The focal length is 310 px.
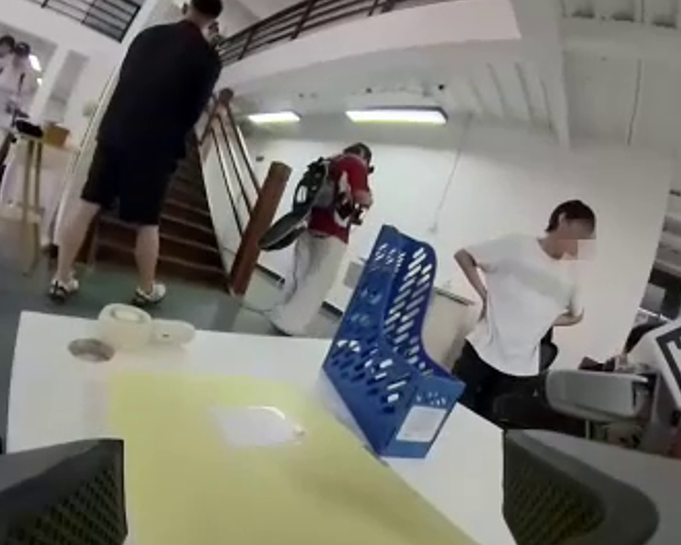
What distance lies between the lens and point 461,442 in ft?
1.640

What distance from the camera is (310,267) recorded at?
2.238 meters

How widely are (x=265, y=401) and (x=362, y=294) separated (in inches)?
11.38

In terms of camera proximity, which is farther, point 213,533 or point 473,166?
point 473,166

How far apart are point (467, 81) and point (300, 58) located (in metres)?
1.662

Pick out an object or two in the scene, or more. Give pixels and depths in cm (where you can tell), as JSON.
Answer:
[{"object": "file holder", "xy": [391, 341]}, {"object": "folder", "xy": [279, 527], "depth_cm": 17.0}]

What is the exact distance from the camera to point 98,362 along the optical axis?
0.302 m

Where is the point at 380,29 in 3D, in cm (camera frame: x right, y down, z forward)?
(35.8, -201.4, 222.3)

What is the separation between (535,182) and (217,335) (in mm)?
2955

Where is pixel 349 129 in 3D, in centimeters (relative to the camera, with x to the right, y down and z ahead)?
(13.9, -192.7, 398.0)

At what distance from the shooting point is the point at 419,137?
3.334m

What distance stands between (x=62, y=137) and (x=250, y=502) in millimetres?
1909

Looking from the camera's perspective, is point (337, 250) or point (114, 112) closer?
point (114, 112)

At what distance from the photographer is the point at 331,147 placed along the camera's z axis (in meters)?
4.110

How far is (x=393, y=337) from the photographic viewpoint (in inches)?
22.13

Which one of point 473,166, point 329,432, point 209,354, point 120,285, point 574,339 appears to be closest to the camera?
point 329,432

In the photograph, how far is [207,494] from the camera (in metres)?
0.172

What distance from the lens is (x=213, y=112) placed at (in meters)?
3.930
